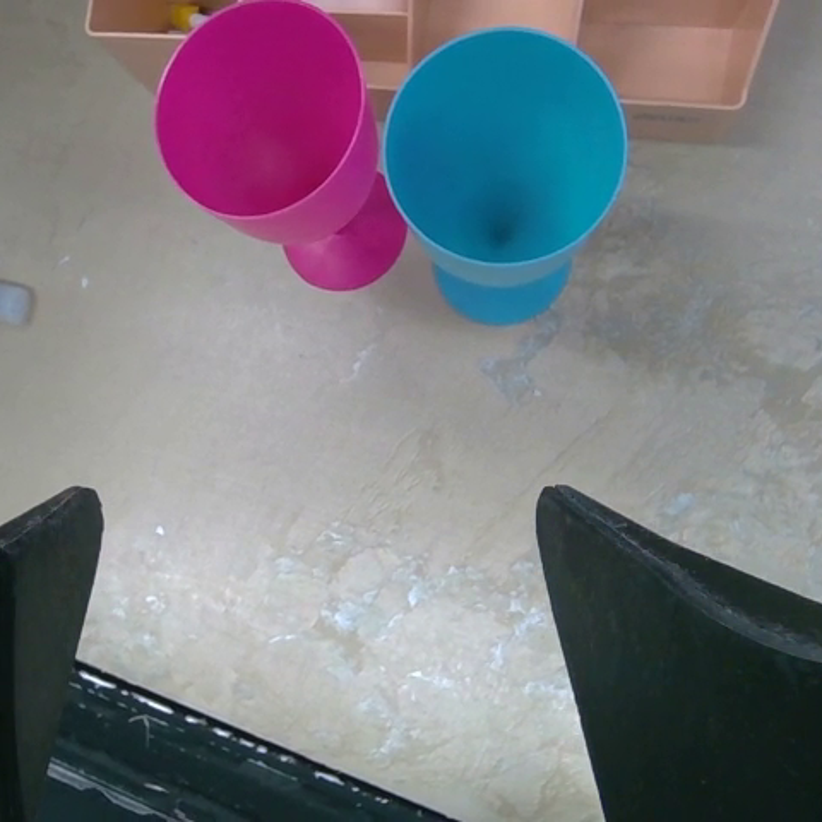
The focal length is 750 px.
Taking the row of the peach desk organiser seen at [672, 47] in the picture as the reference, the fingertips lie below it.
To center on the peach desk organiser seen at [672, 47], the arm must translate right.
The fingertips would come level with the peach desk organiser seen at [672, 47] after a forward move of 0.323 m.
